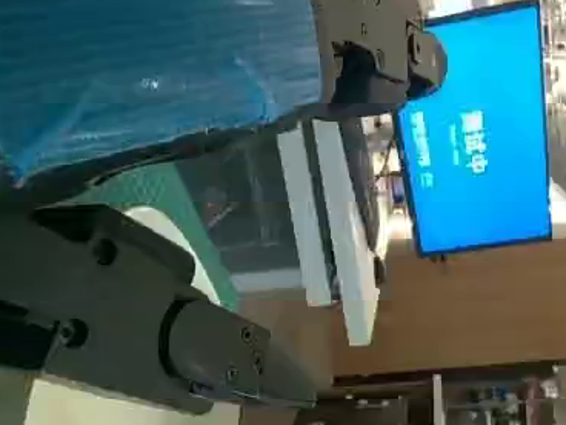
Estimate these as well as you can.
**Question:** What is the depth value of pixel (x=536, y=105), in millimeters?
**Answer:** Its depth is about 1243 mm.

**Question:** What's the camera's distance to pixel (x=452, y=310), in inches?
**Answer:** 130.0 in.

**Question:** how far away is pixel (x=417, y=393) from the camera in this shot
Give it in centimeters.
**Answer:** 301.3 cm, roughly.

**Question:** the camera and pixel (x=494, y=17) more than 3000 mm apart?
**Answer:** No.

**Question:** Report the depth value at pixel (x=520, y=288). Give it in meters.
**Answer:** I'd estimate 3.266 m.

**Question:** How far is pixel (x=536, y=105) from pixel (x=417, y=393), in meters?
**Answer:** That's roughly 2.122 m.

